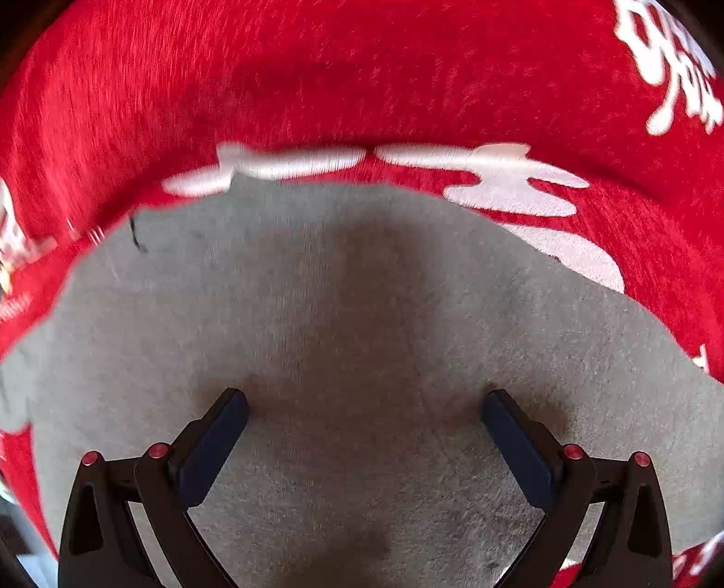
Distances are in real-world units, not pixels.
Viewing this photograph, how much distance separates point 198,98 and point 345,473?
198 millimetres

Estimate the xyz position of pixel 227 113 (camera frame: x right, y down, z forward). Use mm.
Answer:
(-78, -106, 127)

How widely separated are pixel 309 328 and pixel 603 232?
191 millimetres

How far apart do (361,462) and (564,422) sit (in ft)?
0.292

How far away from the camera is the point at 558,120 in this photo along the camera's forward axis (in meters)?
0.121

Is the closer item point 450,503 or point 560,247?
point 450,503

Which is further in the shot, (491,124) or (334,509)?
(491,124)

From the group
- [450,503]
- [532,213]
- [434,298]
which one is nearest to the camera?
[450,503]

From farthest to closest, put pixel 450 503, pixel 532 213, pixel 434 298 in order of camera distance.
pixel 532 213 > pixel 434 298 > pixel 450 503

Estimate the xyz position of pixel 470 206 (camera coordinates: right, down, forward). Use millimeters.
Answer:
(60, -49, 146)

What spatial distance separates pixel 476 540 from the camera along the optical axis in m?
0.076

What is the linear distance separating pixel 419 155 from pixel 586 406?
0.172 m

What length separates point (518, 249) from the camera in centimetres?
13.1

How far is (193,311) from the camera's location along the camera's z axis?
134 mm

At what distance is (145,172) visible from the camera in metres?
0.160

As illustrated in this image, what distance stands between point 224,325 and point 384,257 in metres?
0.085

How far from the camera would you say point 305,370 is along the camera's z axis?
11.4cm

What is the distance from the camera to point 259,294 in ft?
0.436

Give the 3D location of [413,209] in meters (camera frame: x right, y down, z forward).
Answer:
(0.027, -0.045, 0.145)

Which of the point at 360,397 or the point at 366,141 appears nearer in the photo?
the point at 360,397

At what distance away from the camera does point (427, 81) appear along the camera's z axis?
0.111m

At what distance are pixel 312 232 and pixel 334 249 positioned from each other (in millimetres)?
18

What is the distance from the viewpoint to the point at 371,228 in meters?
0.141
